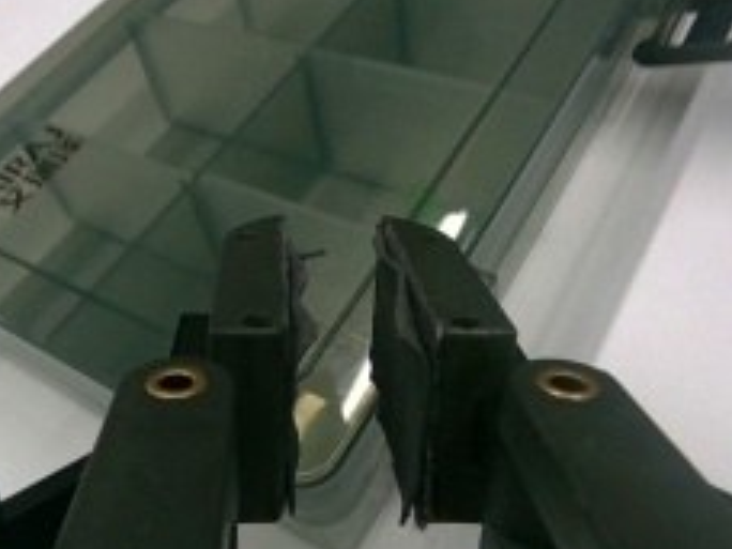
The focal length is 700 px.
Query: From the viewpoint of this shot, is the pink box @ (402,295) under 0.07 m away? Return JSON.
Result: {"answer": null}
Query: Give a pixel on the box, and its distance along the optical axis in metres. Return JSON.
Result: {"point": [248, 130], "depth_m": 0.168}
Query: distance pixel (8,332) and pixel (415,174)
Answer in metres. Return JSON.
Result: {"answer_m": 0.109}
